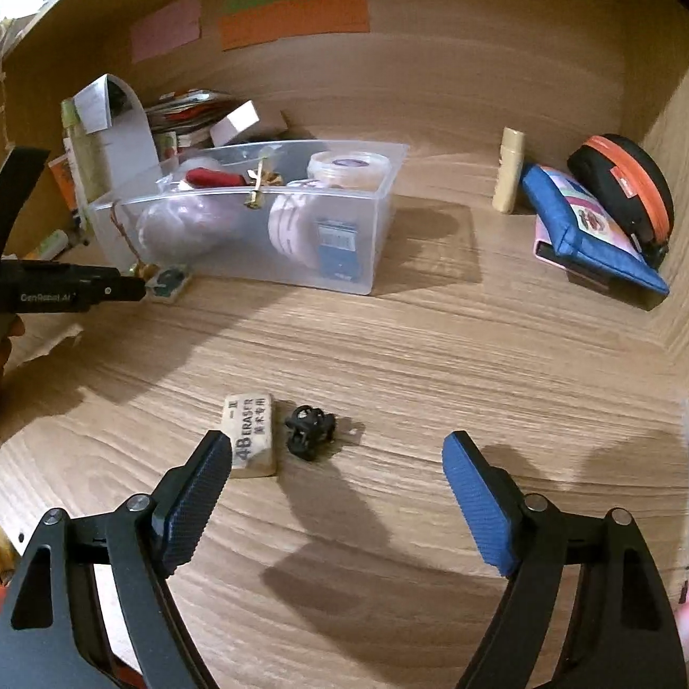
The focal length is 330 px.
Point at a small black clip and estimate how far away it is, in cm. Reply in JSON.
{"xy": [313, 426], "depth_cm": 13.4}
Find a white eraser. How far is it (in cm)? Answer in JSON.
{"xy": [248, 415], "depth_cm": 14.2}
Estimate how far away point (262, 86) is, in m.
0.322
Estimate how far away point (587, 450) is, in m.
0.127
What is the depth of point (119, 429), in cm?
14.8
